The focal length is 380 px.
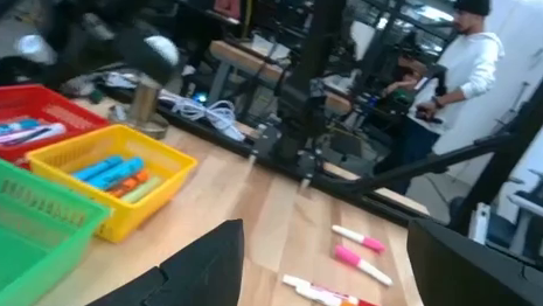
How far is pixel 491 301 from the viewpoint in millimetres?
66

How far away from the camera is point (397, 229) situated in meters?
0.685

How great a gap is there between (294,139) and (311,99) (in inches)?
3.50

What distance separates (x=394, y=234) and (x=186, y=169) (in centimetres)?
40.2

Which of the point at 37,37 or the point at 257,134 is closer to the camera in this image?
the point at 37,37

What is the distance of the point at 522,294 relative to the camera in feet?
0.196

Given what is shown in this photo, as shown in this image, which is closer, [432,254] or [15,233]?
[432,254]

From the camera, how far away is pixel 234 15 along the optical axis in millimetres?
3979

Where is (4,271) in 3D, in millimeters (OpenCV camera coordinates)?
(-205, 92, 298)

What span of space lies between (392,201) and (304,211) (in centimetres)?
24.9

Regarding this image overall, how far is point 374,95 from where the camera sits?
2.639 m

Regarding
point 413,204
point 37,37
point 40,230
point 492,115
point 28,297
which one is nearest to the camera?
point 28,297

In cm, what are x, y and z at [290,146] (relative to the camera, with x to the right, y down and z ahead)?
(3.6, -1.1, 70.2)

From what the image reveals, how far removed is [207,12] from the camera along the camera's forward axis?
3.966m

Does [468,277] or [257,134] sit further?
[257,134]

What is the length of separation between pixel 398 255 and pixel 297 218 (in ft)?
0.587

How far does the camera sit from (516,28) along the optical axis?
12.233ft

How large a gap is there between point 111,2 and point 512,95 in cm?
450.7

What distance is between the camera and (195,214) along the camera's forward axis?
477 millimetres

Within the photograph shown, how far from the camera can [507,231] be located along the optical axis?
78.79 inches

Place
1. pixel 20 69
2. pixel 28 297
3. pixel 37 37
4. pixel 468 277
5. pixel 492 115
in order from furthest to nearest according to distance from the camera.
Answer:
pixel 492 115, pixel 20 69, pixel 37 37, pixel 28 297, pixel 468 277

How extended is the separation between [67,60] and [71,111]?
133 mm

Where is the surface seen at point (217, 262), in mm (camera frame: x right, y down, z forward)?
(-11, 23, 79)
